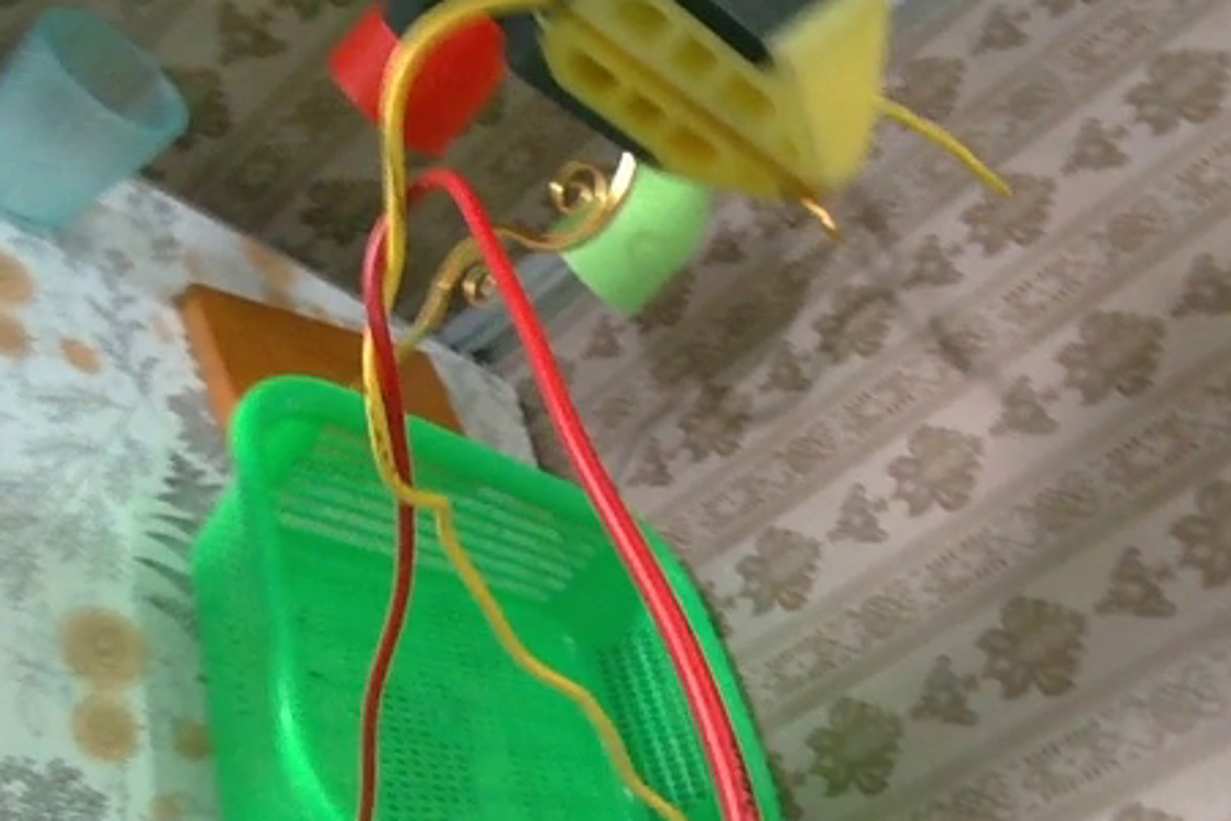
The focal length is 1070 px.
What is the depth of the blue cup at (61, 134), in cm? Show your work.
True size ~ 11.2 cm
Edges: (0, 208), (134, 47)
Size in pixels = sqrt((134 - 0)**2 + (208 - 47)**2) = 209 px
Depth = focal length * true size / size in pixels = 1070 * 11.2 / 209 = 57.3 cm
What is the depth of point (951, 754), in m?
0.666
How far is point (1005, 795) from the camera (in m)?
0.641
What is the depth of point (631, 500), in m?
0.866
